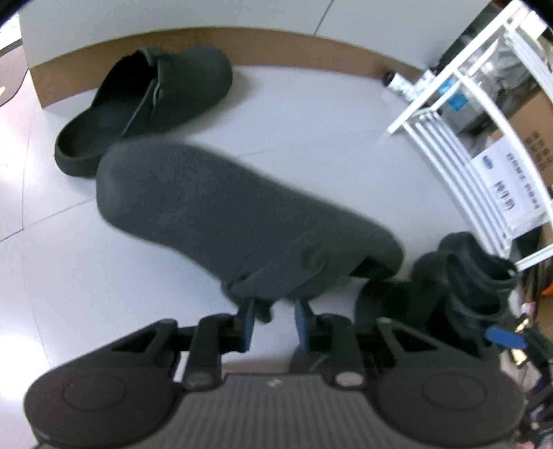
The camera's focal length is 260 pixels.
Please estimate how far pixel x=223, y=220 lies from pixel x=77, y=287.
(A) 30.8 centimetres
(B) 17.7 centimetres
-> (B) 17.7 centimetres
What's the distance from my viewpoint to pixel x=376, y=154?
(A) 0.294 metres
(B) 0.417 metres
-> (B) 0.417 metres
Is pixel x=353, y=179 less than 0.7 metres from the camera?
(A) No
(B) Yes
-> (B) Yes
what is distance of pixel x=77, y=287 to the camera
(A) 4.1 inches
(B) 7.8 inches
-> (B) 7.8 inches
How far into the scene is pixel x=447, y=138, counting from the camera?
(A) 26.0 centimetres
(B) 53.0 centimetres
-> (B) 53.0 centimetres
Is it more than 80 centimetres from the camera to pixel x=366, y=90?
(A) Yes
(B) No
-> (B) No
